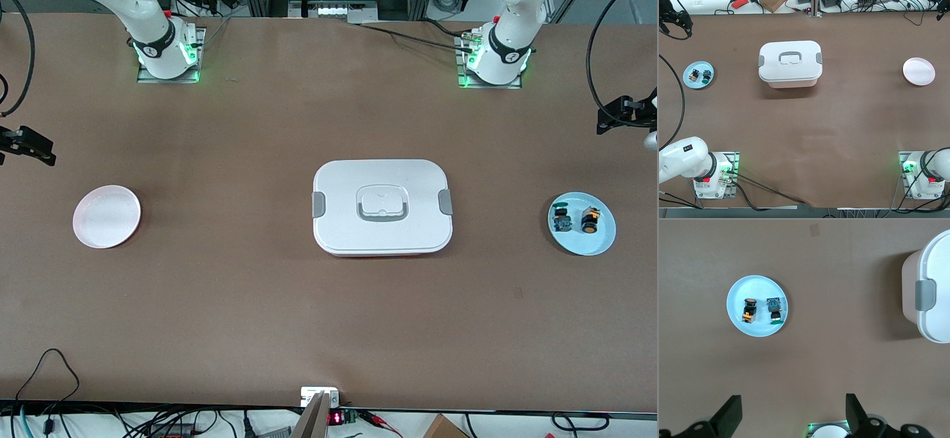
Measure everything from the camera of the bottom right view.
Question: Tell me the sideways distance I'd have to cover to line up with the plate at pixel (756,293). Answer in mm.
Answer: It's 138 millimeters to the left.

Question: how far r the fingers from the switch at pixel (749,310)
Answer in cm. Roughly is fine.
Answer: The gap is 40 centimeters.

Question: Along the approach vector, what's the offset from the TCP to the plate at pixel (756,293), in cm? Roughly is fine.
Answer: Roughly 38 centimeters.

